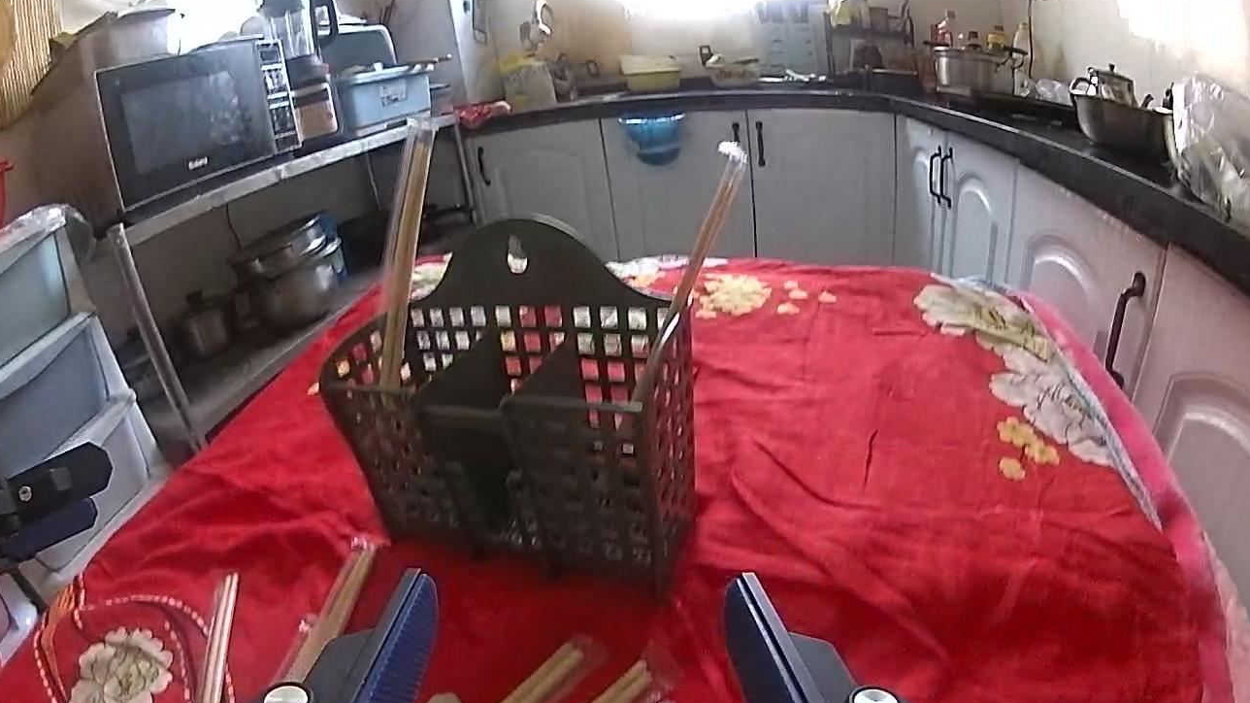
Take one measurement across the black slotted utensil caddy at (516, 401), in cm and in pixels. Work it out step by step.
Real size ~ 17.2 cm
Opposite edges: (484, 552), (555, 224)
Apparent size = sqrt((555 - 484)**2 + (552 - 224)**2) = 336 px
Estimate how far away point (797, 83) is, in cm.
145.8
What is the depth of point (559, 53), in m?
1.804
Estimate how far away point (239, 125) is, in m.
0.896
